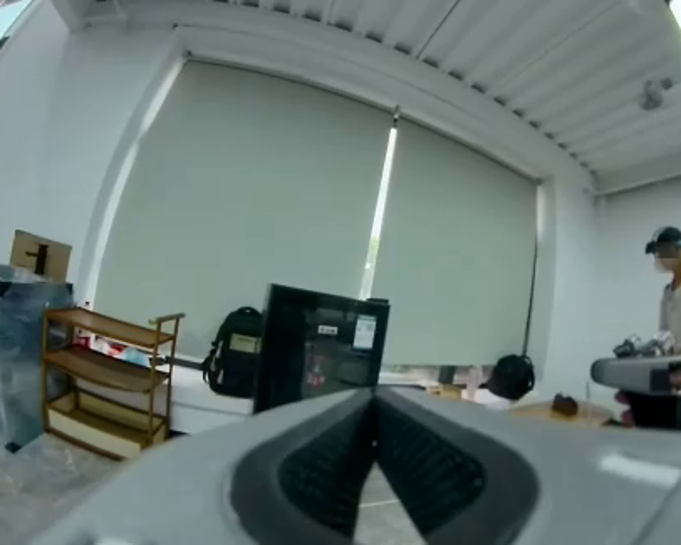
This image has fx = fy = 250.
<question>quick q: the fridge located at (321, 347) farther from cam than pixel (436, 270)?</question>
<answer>No.</answer>
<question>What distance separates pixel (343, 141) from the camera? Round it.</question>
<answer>Looks like 1.7 m.</answer>
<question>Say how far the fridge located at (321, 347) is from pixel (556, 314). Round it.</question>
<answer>Somewhere around 2.4 m.</answer>
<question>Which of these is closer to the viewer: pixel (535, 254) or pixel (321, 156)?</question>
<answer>Pixel (321, 156) is nearer.</answer>
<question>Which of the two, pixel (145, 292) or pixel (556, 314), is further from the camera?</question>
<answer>Farther: pixel (556, 314)</answer>
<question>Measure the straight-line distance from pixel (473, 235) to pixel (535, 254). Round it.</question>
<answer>My estimate is 0.9 m.</answer>
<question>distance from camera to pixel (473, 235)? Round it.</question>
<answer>Roughly 1.9 m from the viewpoint.</answer>
